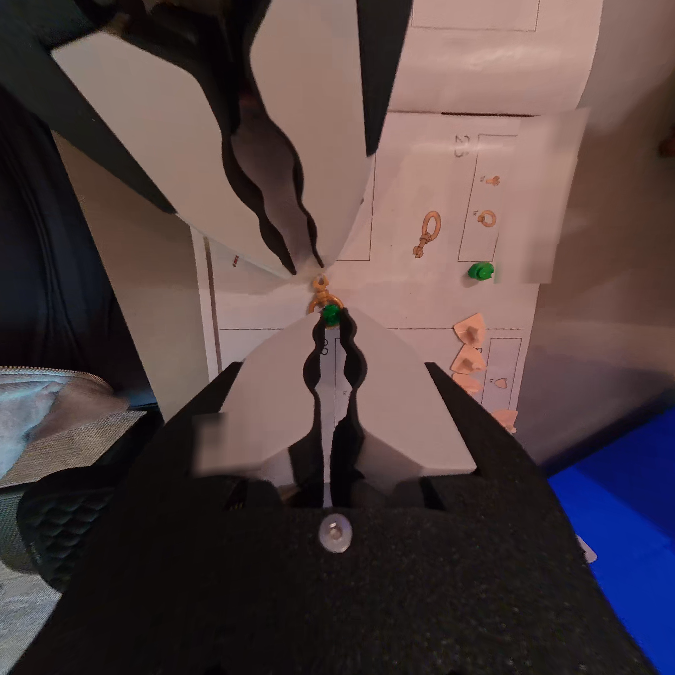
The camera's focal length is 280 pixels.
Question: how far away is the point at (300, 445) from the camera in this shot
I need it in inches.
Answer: Approximately 2.7 in.

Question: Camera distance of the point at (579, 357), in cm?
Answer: 16.1 cm from the camera.

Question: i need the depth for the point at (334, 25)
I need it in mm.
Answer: Estimated at 63 mm.

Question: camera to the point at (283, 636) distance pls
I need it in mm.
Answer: That's 39 mm.

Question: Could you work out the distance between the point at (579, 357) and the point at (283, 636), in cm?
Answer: Just about 19.2 cm.

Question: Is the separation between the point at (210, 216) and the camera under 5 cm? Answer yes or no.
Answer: No.

